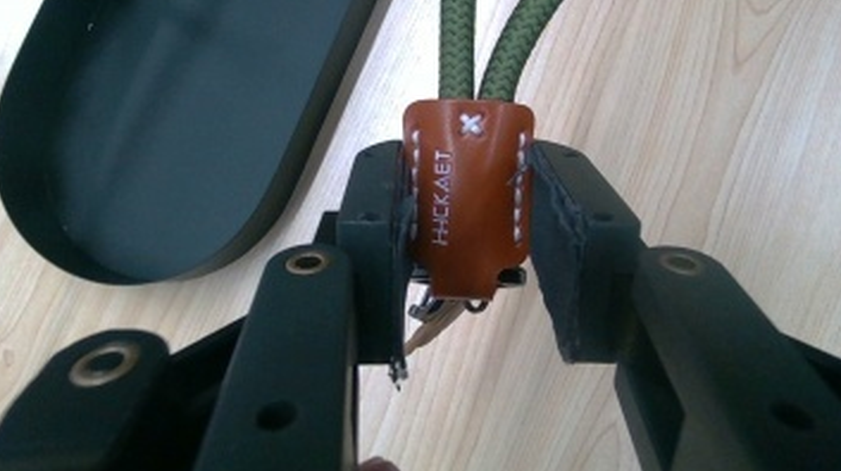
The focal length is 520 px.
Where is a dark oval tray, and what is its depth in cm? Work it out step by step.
Position in the image: (172, 84)
Edge pixels: (43, 6), (318, 125)
Apparent span = √((318 − 43)² + (125 − 6)²) = 300 px
Physical span ≈ 15.8 cm
Distance from the camera = focal length × physical span ÷ apparent span = 520 × 15.8 ÷ 300 = 27.4 cm
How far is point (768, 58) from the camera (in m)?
0.249
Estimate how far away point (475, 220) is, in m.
0.099
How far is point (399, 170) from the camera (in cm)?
9.9
